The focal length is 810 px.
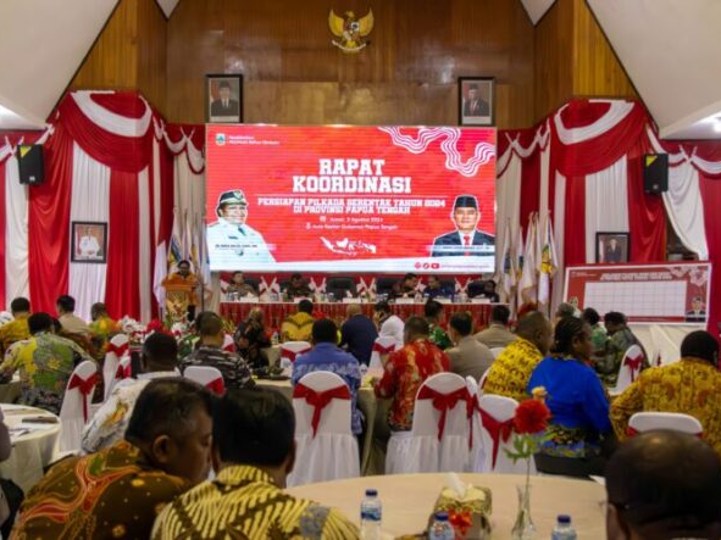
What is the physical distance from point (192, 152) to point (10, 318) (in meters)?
4.54

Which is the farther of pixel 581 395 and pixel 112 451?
pixel 581 395

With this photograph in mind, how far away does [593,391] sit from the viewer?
3.46 metres

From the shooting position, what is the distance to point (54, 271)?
11300 millimetres

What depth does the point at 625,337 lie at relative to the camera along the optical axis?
6612mm

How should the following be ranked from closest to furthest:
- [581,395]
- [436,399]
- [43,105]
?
[581,395], [436,399], [43,105]

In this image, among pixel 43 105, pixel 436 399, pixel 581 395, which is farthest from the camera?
pixel 43 105

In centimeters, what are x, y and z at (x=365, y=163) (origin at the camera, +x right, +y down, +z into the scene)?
(7, -162, 1227)

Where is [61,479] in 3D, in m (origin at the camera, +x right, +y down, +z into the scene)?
(-0.68, 0.48, 1.84)

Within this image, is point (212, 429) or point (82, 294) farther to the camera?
point (82, 294)

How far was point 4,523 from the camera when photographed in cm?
328

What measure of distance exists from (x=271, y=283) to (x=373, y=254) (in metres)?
1.65

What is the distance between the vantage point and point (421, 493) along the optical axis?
2576 millimetres

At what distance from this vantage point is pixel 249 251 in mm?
12134

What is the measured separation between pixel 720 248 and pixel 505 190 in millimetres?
3253

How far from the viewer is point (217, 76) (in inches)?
499

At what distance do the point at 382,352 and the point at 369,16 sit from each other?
7788mm

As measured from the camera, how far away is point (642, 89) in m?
11.3

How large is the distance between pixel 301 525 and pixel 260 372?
166 inches

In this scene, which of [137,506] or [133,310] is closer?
[137,506]

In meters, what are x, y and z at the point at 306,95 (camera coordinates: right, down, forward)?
(-0.87, -2.81, 12.99)

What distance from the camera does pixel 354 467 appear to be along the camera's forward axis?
452cm

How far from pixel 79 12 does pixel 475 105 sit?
5932 mm
